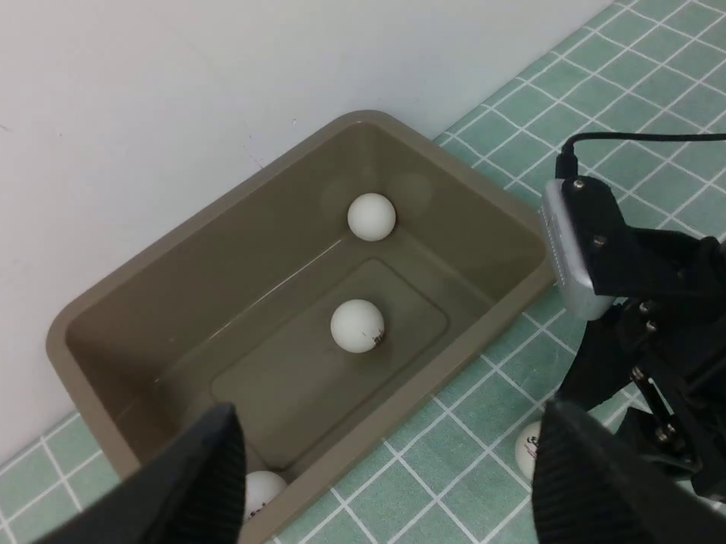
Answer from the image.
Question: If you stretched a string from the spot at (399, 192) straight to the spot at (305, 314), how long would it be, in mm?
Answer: 127 mm

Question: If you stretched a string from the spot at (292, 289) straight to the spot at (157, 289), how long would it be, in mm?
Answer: 117 mm

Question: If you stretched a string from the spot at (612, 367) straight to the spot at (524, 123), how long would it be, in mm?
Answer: 365 mm

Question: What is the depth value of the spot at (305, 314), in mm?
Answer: 549 mm

